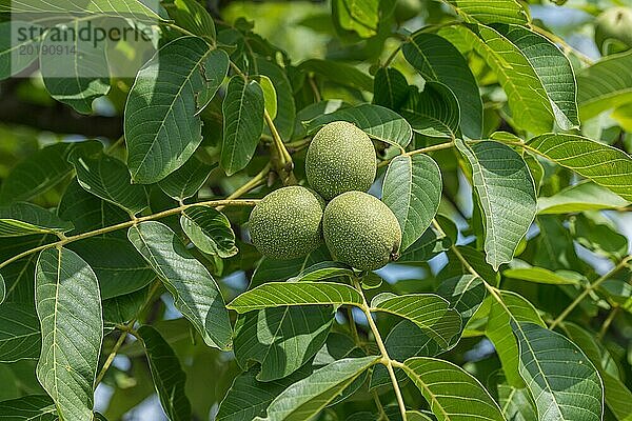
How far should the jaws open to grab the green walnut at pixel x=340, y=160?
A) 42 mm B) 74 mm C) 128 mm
A

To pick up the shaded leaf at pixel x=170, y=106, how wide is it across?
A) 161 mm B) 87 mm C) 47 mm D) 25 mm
C

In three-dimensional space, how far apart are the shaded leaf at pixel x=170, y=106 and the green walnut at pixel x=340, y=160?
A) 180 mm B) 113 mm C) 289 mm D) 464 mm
B

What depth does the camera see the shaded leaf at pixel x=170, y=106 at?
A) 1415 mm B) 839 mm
B

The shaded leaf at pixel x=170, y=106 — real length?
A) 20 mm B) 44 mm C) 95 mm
C

